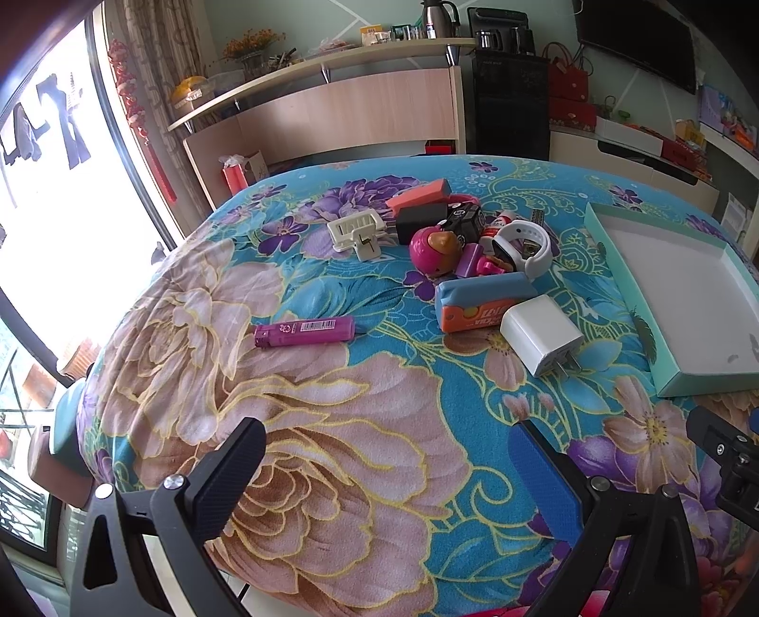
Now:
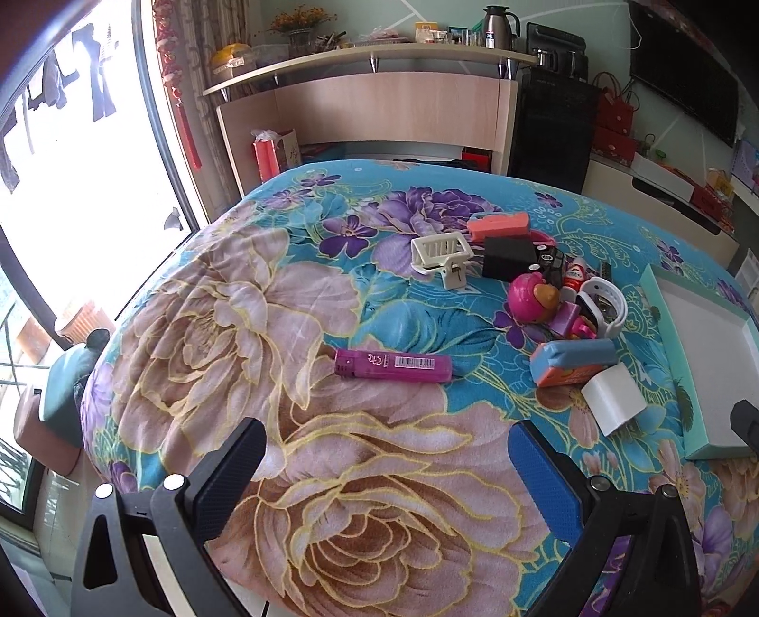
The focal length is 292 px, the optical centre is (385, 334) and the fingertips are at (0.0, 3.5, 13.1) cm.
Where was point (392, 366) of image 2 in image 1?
[298, 331]
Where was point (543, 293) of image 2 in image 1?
[436, 240]
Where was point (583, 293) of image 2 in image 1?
[497, 237]
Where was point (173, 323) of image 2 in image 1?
[142, 332]
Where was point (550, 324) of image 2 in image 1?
[457, 270]
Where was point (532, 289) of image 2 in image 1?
[427, 239]
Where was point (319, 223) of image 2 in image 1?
[258, 229]
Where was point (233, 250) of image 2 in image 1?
[189, 265]
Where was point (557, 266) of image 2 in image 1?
[469, 218]
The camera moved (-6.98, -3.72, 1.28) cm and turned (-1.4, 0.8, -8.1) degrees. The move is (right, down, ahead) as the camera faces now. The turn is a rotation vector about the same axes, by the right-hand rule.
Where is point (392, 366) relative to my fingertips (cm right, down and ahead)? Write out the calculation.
Same point in image 1: (298, 331)
Lens distortion: small
Corrected for the turn = (298, 331) rotated by (1.4, -0.8, 8.1) degrees = (295, 311)
Disparity in x = 295 - 392 = -97 px
Pixels from centre = 295 - 385 = -90 px
Depth = (focal length * move right - pixels from centre * move ahead) / disparity = (292 * (-6.98) - (-90) * 1.28) / (-97) = (-2038.16 - (-115.2)) / (-97) = -1922.96 / (-97) = 19.8 cm
Right of the camera = (x - centre x) * depth / focal length = (392 - 385) * 19.8 / 292 = 0.5 cm
Down from the camera = (y - centre y) * depth / focal length = (366 - 334) * 19.8 / 292 = 2.2 cm
From the fingertips = (right, down, depth) - fingertips = (0.5, 2.2, 19.8) - (0.0, 3.5, 13.1) = (0.5, -1.3, 6.7) cm
Would closing now pinch that exact spot? no
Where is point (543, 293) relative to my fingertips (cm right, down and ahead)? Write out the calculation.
Same point in image 1: (436, 240)
Lens distortion: too large to triangulate
Estimated depth ≈ 18.6 cm
Right of the camera ≈ 11.4 cm
Down from the camera ≈ -3.0 cm
From the fingertips = (right, down, depth) - fingertips = (11.4, -3.0, 18.6) - (0.0, 3.5, 13.1) = (11.4, -6.5, 5.5) cm
Would closing now pinch that exact spot? no
